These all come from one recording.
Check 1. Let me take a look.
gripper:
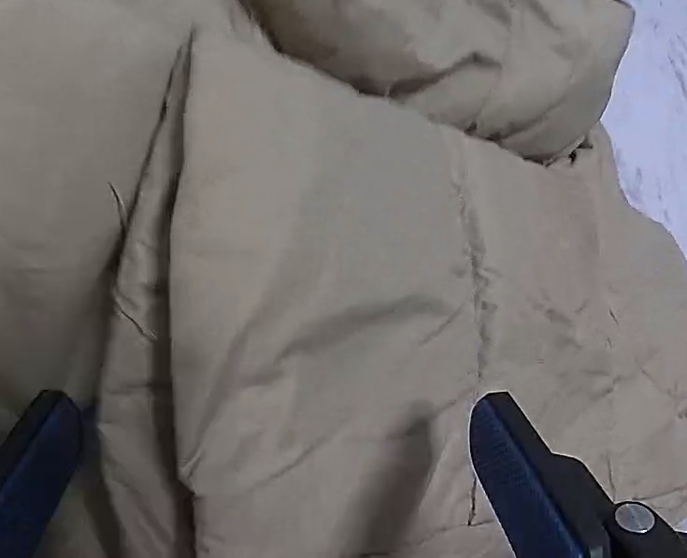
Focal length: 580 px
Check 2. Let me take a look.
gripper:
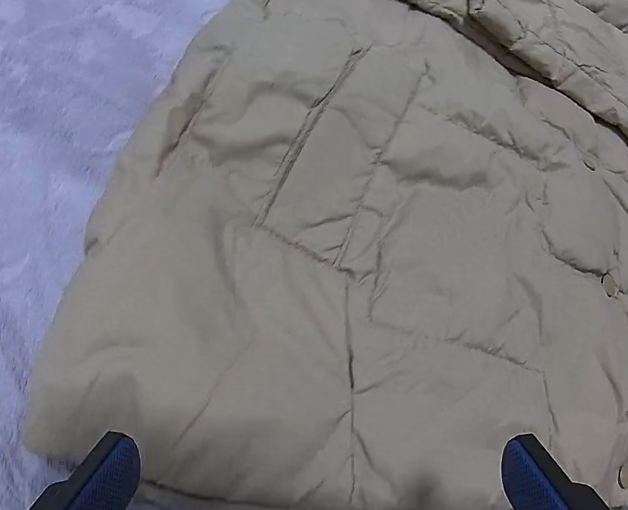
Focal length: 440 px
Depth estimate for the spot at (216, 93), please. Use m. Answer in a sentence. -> The spot at (216, 93) lies at roughly 0.186 meters from the camera.
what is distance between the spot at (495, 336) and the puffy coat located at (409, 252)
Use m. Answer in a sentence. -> The distance from the spot at (495, 336) to the puffy coat located at (409, 252) is 0.055 meters.
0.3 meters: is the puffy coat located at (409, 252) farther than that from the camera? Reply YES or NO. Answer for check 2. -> NO
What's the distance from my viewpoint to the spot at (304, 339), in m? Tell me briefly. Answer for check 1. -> The spot at (304, 339) sits 0.115 meters from the camera.
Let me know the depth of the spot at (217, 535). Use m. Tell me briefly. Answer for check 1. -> The camera depth at the spot at (217, 535) is 0.101 meters.
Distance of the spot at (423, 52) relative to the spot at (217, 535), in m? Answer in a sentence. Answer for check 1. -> The distance separating the spot at (217, 535) and the spot at (423, 52) is roughly 0.142 meters.
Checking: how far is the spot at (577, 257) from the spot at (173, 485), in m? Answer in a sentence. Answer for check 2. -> Taking depth into account, the spot at (577, 257) and the spot at (173, 485) are 0.239 meters apart.
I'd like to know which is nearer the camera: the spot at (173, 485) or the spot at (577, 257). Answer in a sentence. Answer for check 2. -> For the spot at (173, 485) versus the spot at (577, 257), closer to the camera is the spot at (173, 485).
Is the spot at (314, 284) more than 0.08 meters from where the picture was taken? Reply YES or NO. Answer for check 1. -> YES
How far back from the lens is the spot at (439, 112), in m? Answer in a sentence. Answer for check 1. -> Along the camera's viewing axis, the spot at (439, 112) is 0.186 meters out.
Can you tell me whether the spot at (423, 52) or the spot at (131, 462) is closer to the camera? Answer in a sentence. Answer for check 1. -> Between the spot at (423, 52) and the spot at (131, 462), the one more in the foreground is the spot at (131, 462).
